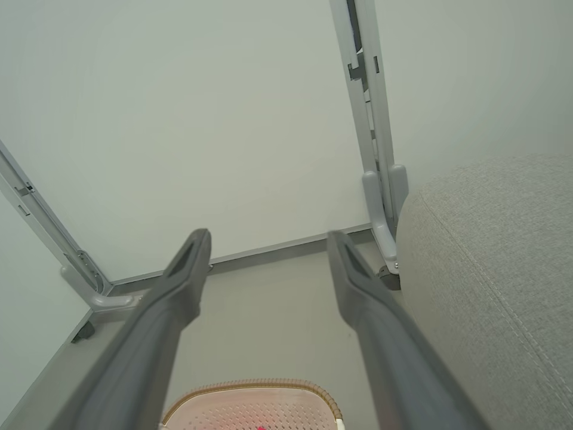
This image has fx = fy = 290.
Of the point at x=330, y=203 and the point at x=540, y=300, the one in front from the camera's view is the point at x=540, y=300.
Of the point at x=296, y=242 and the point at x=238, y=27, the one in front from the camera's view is the point at x=238, y=27.
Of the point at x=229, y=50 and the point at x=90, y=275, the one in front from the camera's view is the point at x=229, y=50.
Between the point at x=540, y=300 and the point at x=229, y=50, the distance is 0.675 m.
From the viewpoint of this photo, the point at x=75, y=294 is 0.841 m away.
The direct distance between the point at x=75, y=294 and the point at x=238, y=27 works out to 0.886 m.
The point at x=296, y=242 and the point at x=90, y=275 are 0.721 m apart.
